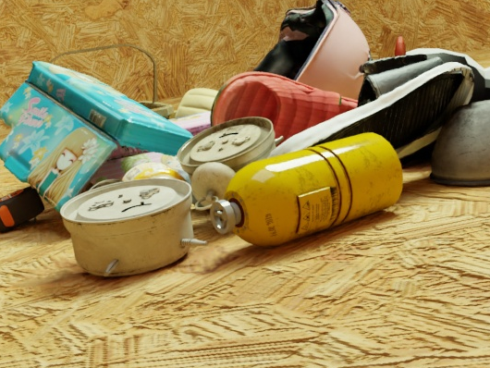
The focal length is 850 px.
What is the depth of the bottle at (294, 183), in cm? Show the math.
Opposite edges: (212, 222), (400, 161)
True span ~ 16.2 cm
Span in pixels = sqrt((400 - 212)**2 + (222 - 161)**2) = 198 px
Depth = focal length * true span / span in pixels = 850 * 16.2 / 198 = 69.5 cm
